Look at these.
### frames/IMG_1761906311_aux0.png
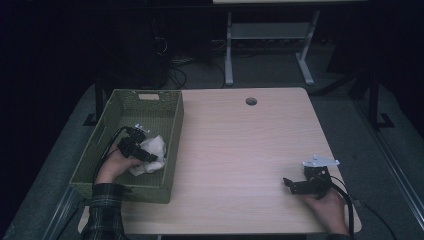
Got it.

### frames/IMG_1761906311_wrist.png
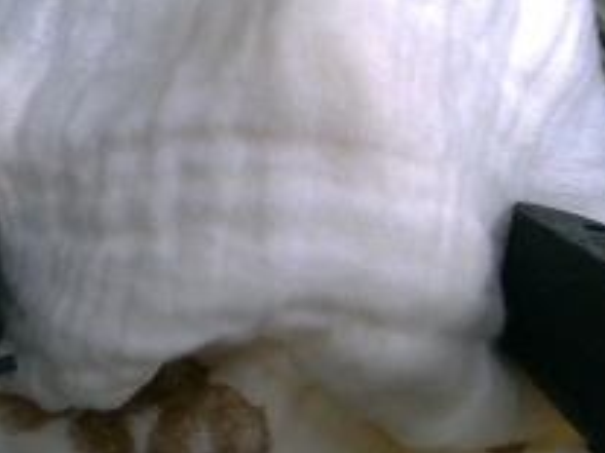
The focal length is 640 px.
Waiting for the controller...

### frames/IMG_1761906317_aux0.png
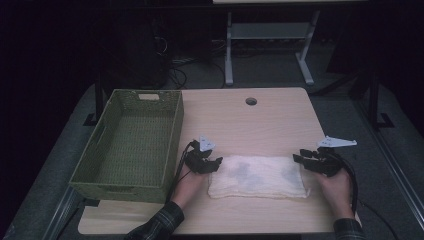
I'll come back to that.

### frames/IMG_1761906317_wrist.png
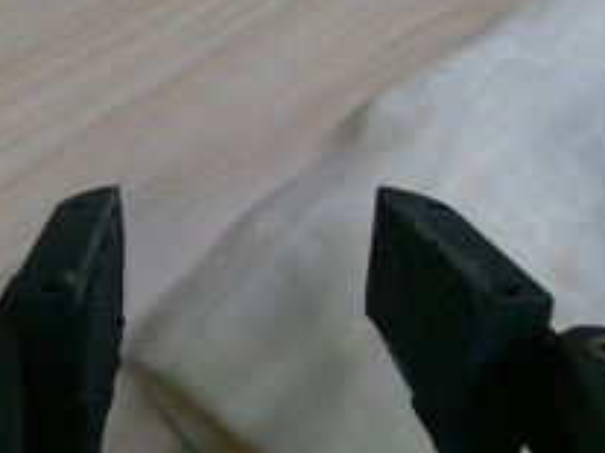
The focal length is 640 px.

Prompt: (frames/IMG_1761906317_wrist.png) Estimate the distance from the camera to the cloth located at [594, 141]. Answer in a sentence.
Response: From the lens, the cloth located at [594, 141] is about 166 mm away.

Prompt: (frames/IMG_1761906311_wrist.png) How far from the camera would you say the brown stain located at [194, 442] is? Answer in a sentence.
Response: The distance from the camera to the brown stain located at [194, 442] comes out to 87 mm.

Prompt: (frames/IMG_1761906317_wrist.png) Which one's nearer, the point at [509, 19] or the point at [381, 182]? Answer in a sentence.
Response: Looking at the point at [509, 19] and the point at [381, 182], what sits nearer the lens is the point at [381, 182].

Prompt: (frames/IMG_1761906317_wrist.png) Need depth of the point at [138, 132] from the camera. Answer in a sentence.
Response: In camera coordinates, the point at [138, 132] has a depth of 149 mm.

